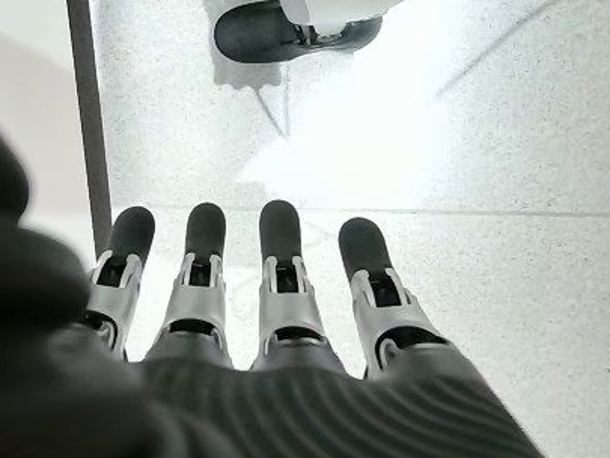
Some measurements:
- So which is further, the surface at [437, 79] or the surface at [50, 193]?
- the surface at [437, 79]
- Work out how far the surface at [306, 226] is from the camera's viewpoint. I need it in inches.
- 21.8 inches
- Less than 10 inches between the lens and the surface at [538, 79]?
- no
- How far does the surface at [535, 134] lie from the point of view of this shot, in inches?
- 20.5 inches
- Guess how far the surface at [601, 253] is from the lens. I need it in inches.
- 21.7 inches
